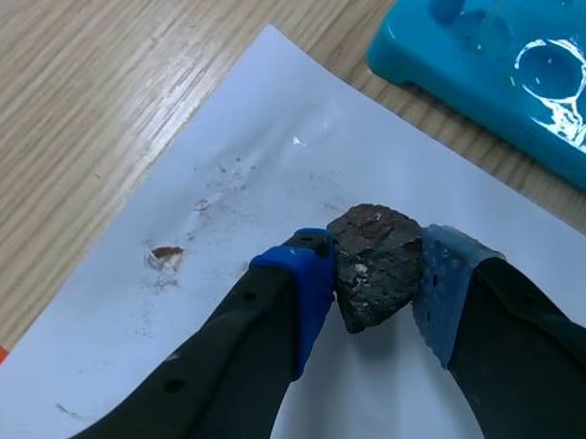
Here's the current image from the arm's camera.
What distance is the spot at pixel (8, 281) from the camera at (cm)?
13.0
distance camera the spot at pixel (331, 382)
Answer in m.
0.118
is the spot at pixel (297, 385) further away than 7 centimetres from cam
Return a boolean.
True
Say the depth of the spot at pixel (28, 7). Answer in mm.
160
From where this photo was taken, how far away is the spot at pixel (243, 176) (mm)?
134
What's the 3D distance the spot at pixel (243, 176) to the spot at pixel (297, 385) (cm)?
5.9
